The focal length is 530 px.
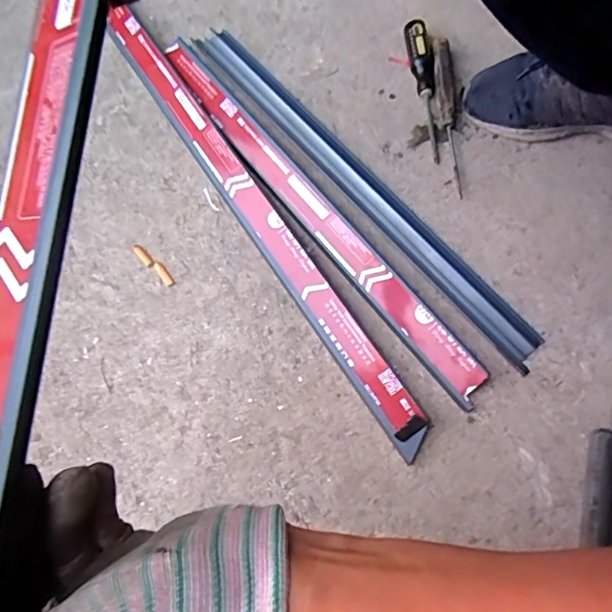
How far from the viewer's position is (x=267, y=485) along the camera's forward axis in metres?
0.557

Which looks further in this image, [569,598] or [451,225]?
[451,225]

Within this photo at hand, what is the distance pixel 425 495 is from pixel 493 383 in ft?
0.463

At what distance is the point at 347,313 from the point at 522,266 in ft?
0.700

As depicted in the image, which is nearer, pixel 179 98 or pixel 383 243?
pixel 383 243

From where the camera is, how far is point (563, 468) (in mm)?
542

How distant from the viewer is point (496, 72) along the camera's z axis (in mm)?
655

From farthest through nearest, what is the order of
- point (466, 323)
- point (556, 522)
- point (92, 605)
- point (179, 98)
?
point (179, 98) > point (466, 323) > point (556, 522) > point (92, 605)

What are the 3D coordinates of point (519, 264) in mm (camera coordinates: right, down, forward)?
(248, -48, 614)

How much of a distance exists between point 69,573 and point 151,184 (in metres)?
0.526

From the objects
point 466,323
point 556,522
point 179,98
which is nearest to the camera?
point 556,522

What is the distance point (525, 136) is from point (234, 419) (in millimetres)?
495

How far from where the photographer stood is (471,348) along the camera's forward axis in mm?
589

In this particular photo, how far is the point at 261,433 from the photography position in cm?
57.3

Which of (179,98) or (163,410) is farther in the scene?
(179,98)

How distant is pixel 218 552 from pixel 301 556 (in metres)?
0.035

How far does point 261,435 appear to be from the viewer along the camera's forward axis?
0.573 meters

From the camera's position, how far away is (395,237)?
0.634m

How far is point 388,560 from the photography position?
8.36 inches

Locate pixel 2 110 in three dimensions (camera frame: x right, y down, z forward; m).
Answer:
(-0.410, -0.264, 0.711)

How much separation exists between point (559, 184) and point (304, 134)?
323mm

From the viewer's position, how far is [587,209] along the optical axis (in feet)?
2.060

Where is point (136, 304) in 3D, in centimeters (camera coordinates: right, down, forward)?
(-20.0, -0.2, 62.2)
